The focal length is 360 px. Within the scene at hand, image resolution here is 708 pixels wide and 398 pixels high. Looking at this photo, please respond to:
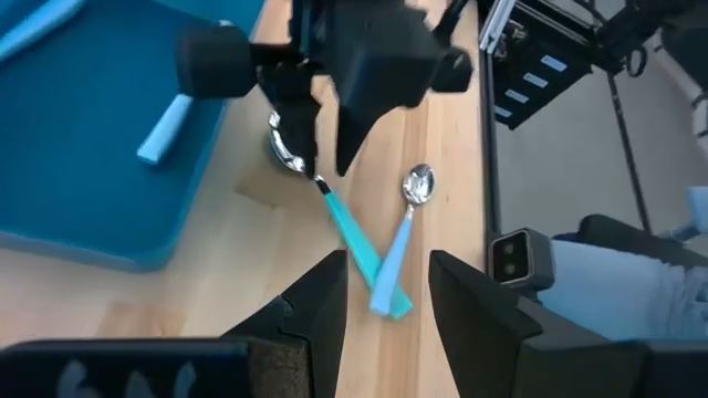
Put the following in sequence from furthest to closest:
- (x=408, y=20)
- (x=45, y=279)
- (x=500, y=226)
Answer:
1. (x=500, y=226)
2. (x=45, y=279)
3. (x=408, y=20)

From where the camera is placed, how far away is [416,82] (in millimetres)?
169

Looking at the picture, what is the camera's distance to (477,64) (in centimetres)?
46.2

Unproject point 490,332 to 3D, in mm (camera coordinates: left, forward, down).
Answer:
(-25, 67, 25)

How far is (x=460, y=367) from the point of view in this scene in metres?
0.082

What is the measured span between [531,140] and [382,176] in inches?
68.14

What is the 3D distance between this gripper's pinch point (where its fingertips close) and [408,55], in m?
0.098

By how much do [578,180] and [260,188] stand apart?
6.403 feet

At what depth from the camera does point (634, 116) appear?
2359 millimetres

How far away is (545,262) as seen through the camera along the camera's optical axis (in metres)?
0.283

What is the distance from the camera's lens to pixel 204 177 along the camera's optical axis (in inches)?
10.45

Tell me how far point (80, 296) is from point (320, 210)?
163mm

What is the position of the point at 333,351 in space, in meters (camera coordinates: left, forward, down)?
(0.005, 0.079, 0.033)

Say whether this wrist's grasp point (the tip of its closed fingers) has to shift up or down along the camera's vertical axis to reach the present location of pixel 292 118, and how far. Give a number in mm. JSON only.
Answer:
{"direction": "up", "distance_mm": 71}

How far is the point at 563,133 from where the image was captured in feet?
6.374

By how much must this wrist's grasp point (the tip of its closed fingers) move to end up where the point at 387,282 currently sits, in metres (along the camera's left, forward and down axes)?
(-0.013, 0.160, 0.041)

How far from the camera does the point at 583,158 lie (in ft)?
6.287

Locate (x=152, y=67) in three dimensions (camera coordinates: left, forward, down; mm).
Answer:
(165, 286, -108)

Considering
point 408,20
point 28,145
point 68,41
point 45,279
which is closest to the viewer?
point 408,20

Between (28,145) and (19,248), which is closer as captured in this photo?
(19,248)

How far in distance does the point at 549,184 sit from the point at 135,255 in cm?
183.5

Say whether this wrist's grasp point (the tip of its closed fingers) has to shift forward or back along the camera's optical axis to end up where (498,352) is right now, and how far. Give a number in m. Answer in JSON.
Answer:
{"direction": "back", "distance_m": 0.045}

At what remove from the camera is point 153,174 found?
0.252 meters

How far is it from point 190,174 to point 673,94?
12.090 feet

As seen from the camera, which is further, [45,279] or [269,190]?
[269,190]

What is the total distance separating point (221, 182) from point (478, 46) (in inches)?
15.44

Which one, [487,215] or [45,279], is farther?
[487,215]
